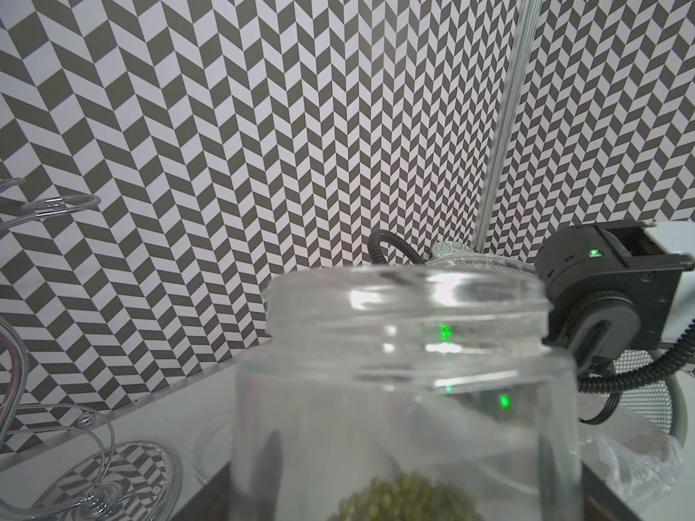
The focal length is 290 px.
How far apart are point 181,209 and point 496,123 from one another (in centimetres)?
68.6

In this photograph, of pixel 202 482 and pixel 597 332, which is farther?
pixel 202 482

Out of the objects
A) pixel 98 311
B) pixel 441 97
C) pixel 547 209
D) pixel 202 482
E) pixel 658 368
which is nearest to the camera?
pixel 658 368

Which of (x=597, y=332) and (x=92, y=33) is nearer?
(x=597, y=332)

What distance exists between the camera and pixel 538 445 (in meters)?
0.048

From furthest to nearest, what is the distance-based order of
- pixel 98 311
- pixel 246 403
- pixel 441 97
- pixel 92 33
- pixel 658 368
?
pixel 441 97 → pixel 98 311 → pixel 92 33 → pixel 658 368 → pixel 246 403

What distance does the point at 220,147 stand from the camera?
16.69 inches

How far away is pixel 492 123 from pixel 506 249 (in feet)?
1.056

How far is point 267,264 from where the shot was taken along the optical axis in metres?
0.522

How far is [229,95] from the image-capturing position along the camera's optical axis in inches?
15.98

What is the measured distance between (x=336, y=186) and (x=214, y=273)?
23.8 centimetres

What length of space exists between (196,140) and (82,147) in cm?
10.7

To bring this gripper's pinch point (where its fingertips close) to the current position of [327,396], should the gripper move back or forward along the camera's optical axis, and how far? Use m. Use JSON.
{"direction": "back", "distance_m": 0.043}

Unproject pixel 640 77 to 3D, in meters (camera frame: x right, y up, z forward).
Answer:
(0.536, 0.316, 0.480)

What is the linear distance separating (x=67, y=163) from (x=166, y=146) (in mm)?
91

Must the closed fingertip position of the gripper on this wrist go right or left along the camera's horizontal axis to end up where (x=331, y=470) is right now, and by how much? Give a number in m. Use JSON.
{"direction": "left", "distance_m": 0.016}

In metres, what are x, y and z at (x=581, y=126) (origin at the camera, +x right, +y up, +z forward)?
(0.498, 0.269, 0.571)

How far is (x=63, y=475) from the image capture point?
1.365ft

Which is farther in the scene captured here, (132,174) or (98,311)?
(98,311)

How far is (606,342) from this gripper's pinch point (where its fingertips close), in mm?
144

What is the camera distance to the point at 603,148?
546 mm

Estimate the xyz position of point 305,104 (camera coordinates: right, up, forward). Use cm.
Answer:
(-5.6, 21.3, 45.3)

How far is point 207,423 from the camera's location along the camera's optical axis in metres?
0.456

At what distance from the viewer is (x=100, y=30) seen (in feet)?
1.115

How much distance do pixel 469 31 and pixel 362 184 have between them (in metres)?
0.337

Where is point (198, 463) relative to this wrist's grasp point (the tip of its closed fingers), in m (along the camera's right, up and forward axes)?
(-0.209, -0.201, 0.318)

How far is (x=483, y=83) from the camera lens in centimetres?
61.1
